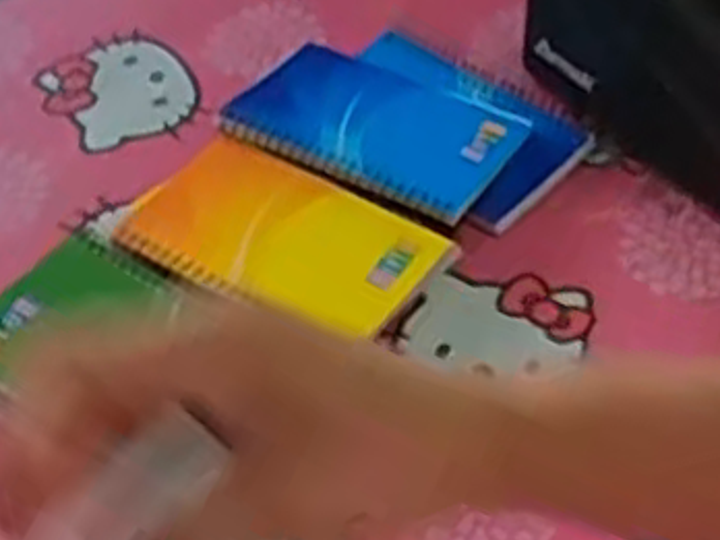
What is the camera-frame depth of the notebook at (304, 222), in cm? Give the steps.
Edge pixels: (155, 187), (410, 301)
Physical span across the view: about 12.5 cm
Apparent span = sqrt((410 - 155)^2 + (301 - 187)^2) = 279 px
Focal length: about 1290 px
Distance = focal length * physical span / apparent span = 1290 * 12.5 / 279 = 57.8 cm
